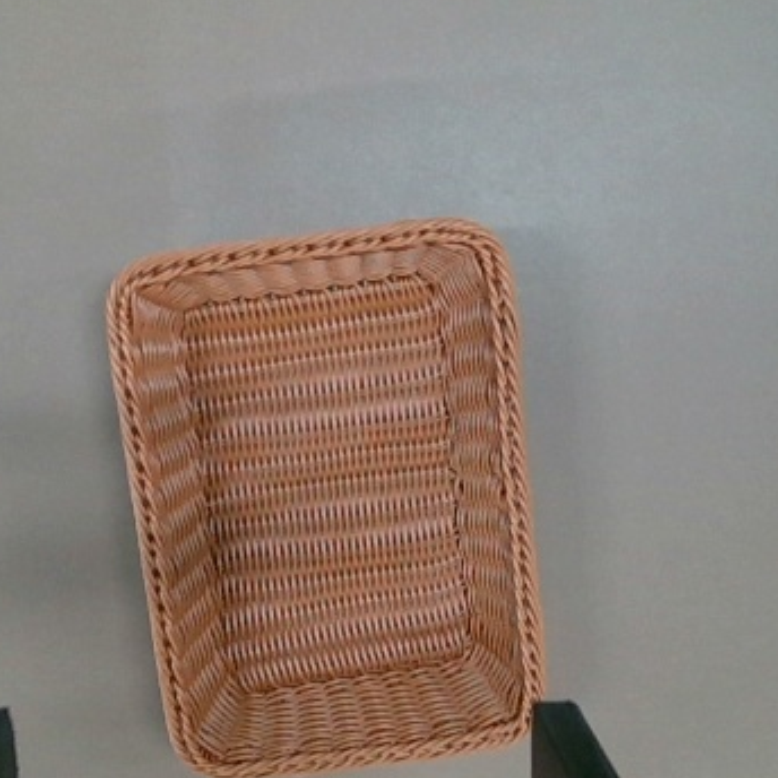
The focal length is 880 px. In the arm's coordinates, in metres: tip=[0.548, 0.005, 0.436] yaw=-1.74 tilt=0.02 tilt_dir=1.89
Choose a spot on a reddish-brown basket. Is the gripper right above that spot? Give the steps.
Reddish-brown basket: pixel (320, 385)
Spot straight below the gripper: (322, 411)
Gap right in the picture: about -0.001 m
Gap up in the picture: about 0.017 m
Picture right, in the arm's axes = (cos(yaw), sin(yaw)) = (cos(-1.74), sin(-1.74)) = (-0.168, -0.986)
Picture up, in the arm's axes = (-sin(yaw), cos(yaw)) = (0.986, -0.168)
Move = gap right * picture right + gap up * picture up = -0.001 * (-0.168, -0.986) + 0.017 * (0.986, -0.168) = (0.017, -0.002) m
Goal = tip + move = (0.548, 0.005) + (0.017, -0.002) = (0.565, 0.003) m
Distance to move = sqrt(0.017^2 + (-0.002)^2) = 0.017 m
Lined up (within 0.02 m)? 0.017 < 0.02, so yes
